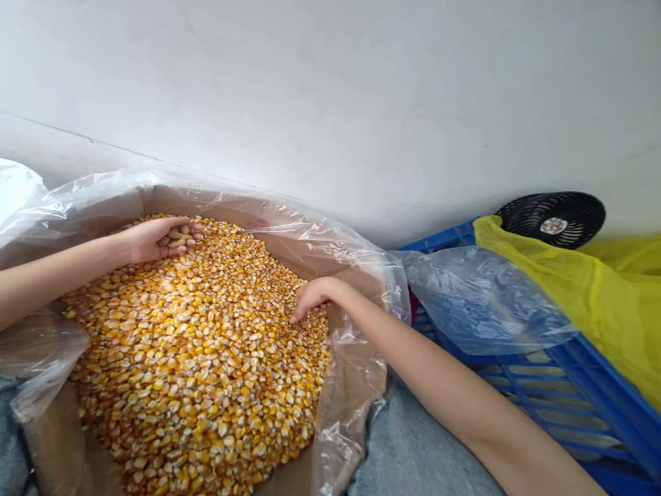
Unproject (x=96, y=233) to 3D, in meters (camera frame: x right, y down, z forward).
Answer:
(-0.269, -0.023, 0.183)

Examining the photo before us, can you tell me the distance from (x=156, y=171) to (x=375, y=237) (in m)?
0.485

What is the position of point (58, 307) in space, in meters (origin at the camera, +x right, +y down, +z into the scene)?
(-0.292, 0.090, 0.156)

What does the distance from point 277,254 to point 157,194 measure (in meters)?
0.285

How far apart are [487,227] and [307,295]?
0.300 metres

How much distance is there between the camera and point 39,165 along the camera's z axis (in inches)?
8.23

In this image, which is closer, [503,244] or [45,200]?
[45,200]

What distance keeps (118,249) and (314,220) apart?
301mm

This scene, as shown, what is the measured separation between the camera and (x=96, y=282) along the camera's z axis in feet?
0.620

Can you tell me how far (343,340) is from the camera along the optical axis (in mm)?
352

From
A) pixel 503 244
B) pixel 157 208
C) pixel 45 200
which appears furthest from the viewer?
pixel 503 244

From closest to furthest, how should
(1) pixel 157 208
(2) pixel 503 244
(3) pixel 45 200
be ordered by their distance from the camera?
(3) pixel 45 200 < (1) pixel 157 208 < (2) pixel 503 244

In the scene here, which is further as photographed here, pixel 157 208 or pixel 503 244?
pixel 503 244

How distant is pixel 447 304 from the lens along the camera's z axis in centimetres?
44.1

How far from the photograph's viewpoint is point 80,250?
139 mm

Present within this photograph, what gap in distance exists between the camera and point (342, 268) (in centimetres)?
48.6

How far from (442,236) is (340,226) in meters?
0.224

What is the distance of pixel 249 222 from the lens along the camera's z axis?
39.7 cm

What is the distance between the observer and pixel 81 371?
0.497ft

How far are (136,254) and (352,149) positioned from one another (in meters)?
0.501

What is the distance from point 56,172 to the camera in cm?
22.8

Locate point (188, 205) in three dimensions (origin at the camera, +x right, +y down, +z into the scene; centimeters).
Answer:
(-21.1, -8.8, 28.3)
